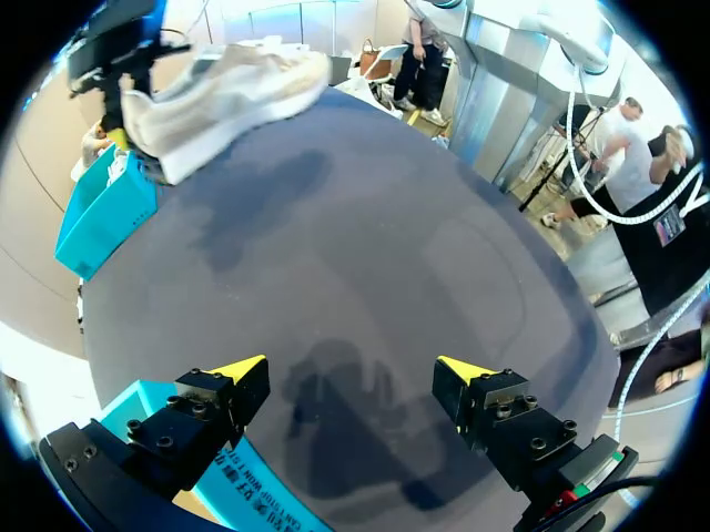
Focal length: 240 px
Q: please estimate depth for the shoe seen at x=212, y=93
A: approx. 143 mm
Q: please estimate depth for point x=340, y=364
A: approx. 278 mm
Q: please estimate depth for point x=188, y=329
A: approx. 283 mm
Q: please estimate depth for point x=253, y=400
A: approx. 91 mm
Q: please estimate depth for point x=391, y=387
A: approx. 267 mm
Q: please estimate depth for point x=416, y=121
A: approx. 1914 mm
